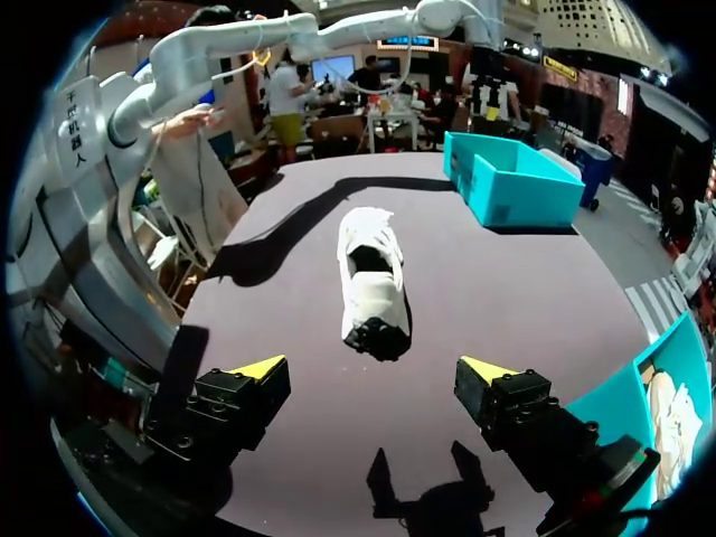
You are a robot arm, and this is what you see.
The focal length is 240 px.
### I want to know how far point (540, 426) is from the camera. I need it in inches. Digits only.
1.9

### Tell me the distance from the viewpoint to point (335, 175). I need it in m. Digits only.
0.766

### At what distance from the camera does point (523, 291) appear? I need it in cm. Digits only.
35.8

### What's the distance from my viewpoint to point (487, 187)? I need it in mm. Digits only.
441

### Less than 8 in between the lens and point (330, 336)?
No

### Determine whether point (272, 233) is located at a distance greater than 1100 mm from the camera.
No

